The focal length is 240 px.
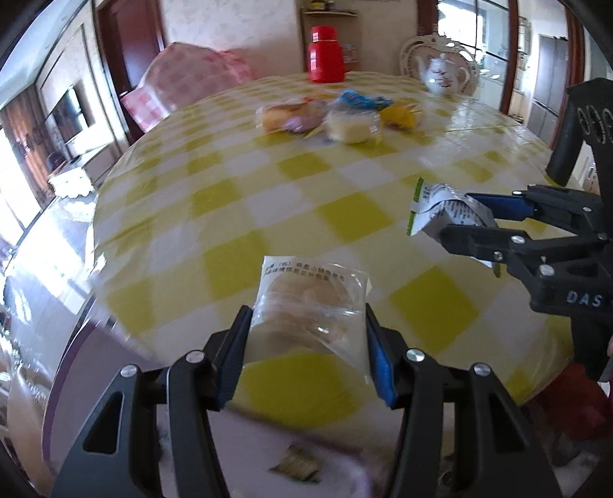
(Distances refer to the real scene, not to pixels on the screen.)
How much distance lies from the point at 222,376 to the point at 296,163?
27.0 cm

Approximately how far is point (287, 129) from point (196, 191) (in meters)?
0.168

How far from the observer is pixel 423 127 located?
377 millimetres

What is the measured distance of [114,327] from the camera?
0.156 m

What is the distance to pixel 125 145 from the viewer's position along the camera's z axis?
6.346ft

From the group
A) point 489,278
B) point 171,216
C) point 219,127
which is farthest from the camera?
point 219,127

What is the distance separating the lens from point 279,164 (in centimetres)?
29.3

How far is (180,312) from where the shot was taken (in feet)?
0.534

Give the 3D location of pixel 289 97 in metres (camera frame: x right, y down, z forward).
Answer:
(-0.046, -0.416, 0.561)

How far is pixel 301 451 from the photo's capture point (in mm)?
99

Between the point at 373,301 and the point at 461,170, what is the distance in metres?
0.253

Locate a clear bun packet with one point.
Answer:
(307, 303)

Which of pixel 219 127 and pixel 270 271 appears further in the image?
pixel 219 127

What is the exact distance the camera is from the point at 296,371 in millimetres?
132

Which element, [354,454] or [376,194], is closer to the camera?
[354,454]

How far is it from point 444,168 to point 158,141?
0.595 m

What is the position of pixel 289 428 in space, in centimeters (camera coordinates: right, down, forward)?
(-1.0, 10.3, 10.9)

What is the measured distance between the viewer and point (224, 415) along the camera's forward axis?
4.53 inches
